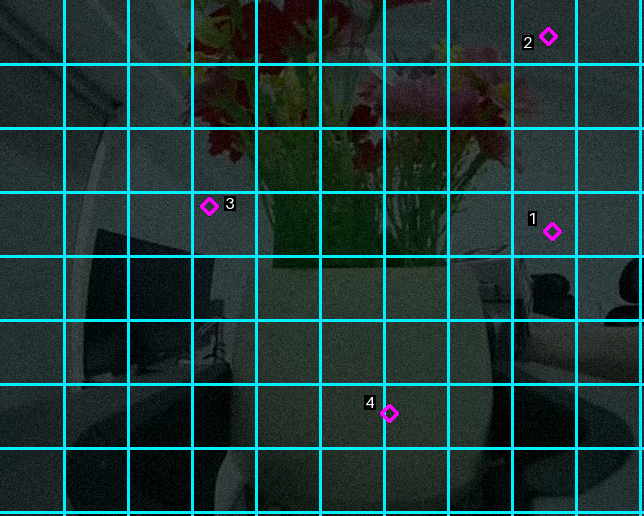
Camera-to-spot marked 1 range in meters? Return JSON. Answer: {"value_m": 1.42}
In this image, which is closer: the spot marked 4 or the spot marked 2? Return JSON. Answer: {"value": "spot marked 4"}
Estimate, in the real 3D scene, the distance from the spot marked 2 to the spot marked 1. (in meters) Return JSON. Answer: {"value_m": 1.44}
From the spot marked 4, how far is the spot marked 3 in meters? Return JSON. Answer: {"value_m": 1.63}
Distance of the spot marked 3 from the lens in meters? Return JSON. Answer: {"value_m": 1.51}
